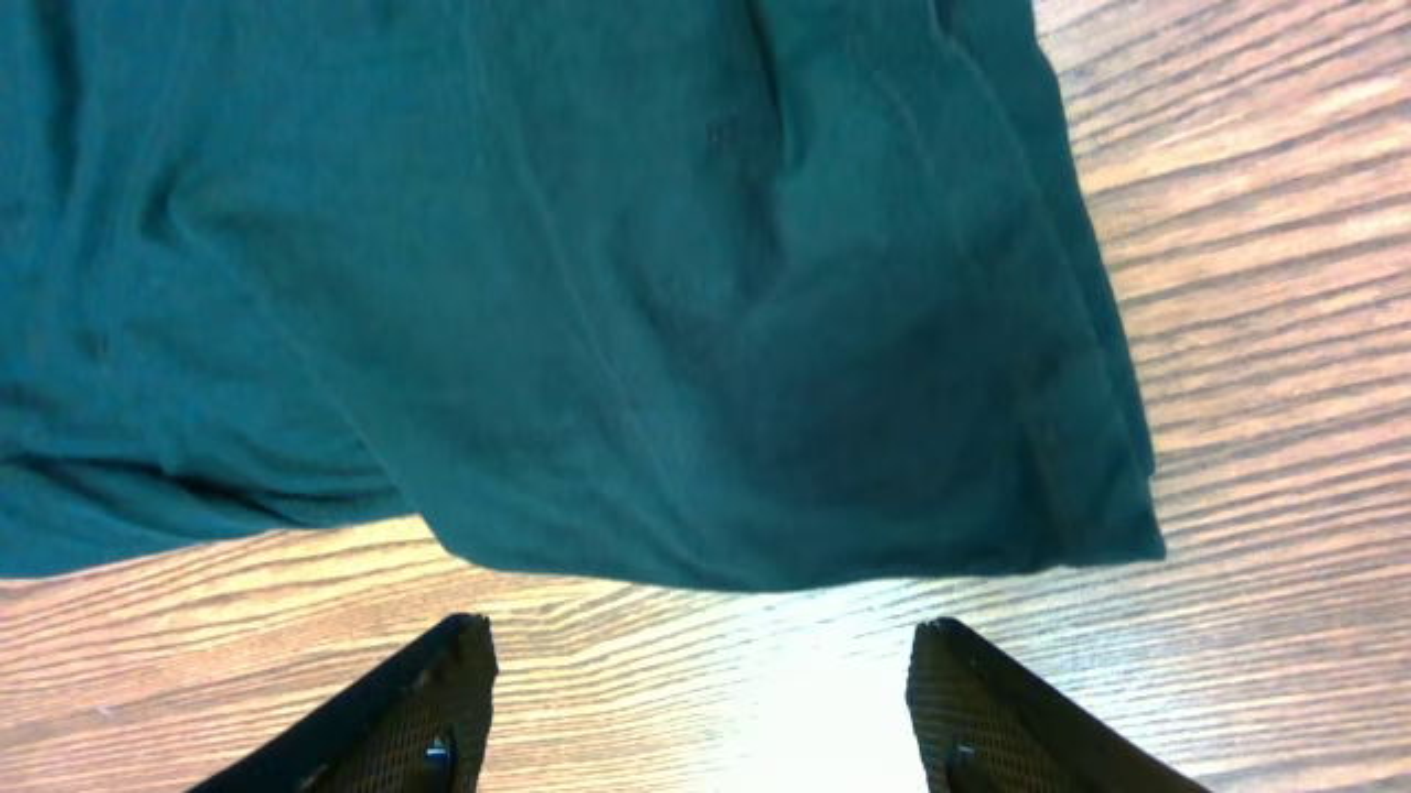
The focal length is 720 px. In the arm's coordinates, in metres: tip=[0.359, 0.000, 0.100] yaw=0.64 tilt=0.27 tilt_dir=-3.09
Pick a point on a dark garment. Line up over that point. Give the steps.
Dark garment: pixel (609, 278)
Spot straight below the gripper: (790, 416)
Offset right in the picture ≈ -0.052 m
Offset up in the picture ≈ 0.035 m
Picture right, in the arm's axes = (cos(yaw), sin(yaw)) = (cos(0.64), sin(0.64)) = (0.802, 0.597)
Picture up, in the arm's axes = (-sin(yaw), cos(yaw)) = (-0.597, 0.802)
Move = offset right * picture right + offset up * picture up = -0.052 * (0.802, 0.597) + 0.035 * (-0.597, 0.802) = (-0.063, -0.003) m
Goal = tip + move = (0.359, 0.000) + (-0.063, -0.003) = (0.296, -0.003) m
Distance to move = sqrt((-0.063)^2 + (-0.003)^2) = 0.063 m
Lined up already (within 0.02 m)? 0.063 >= 0.02, so no
